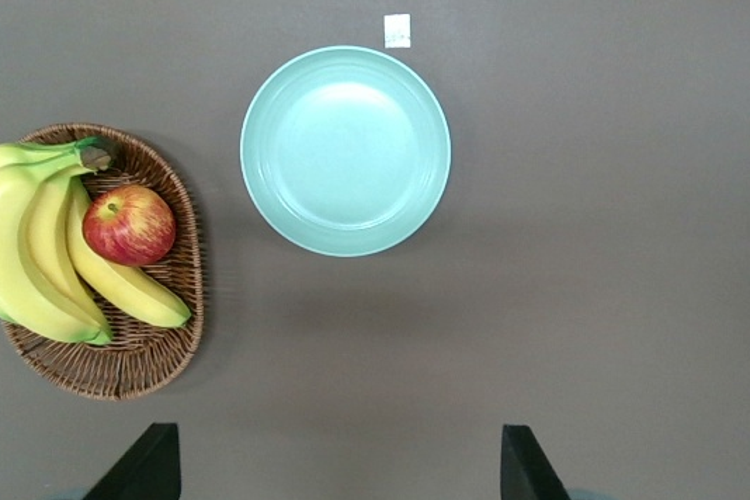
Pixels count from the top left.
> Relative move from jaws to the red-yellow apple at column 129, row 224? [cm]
left 20.6, up 4.1, forward 31.4
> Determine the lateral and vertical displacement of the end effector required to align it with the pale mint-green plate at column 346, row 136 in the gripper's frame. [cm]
left 2.0, up 12.1
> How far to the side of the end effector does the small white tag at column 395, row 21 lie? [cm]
right 2.7
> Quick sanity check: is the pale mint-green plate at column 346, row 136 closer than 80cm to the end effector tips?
yes
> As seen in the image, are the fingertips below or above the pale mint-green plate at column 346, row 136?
below
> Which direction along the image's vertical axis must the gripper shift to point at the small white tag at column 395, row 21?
up
